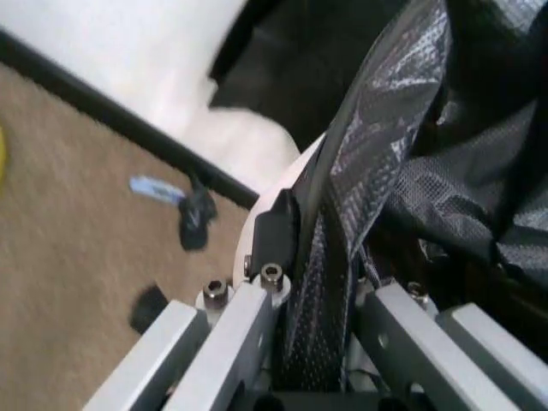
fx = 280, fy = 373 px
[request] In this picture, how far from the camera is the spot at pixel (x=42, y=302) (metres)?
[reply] Around 0.366 metres
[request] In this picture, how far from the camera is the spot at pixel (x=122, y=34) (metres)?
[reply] Around 0.369 metres
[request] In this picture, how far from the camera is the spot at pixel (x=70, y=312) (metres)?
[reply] Around 0.384 metres
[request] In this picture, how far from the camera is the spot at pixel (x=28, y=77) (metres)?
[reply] Around 0.412 metres
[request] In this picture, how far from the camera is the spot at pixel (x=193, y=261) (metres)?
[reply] Around 0.531 metres
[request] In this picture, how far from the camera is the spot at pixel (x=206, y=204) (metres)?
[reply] Around 0.580 metres
